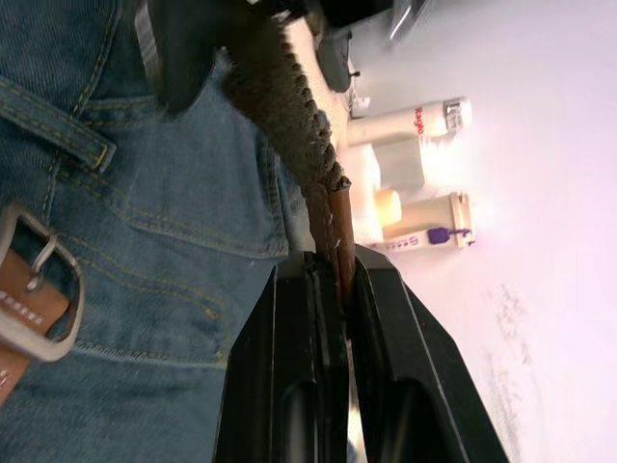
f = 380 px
The depth at the point at column 335, row 215 is 8.3 cm.
The distance between the lens and the point at column 81, row 398 is 15.3 cm.
The point at column 415, row 201 has a depth from the camera of 62.1 cm.
The distance between the camera and the point at column 562, row 357 comes out to 53.6 cm.
Between the point at column 139, row 364 and the point at column 69, row 276, the one more in the foreground is the point at column 69, row 276.
